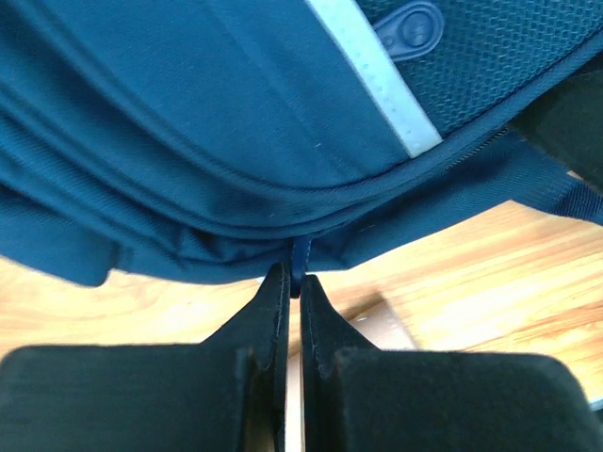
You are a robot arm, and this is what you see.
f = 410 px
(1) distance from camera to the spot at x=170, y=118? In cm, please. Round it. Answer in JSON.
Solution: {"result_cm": 10}
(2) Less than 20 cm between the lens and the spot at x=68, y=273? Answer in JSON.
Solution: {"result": true}
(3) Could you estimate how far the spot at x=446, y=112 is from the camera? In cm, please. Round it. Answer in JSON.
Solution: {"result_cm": 11}
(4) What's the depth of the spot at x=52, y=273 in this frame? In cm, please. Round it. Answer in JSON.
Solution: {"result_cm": 14}
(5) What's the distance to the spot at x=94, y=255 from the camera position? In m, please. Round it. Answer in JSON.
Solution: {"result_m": 0.15}
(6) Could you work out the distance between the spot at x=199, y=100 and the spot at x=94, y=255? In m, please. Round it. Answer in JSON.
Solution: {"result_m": 0.08}
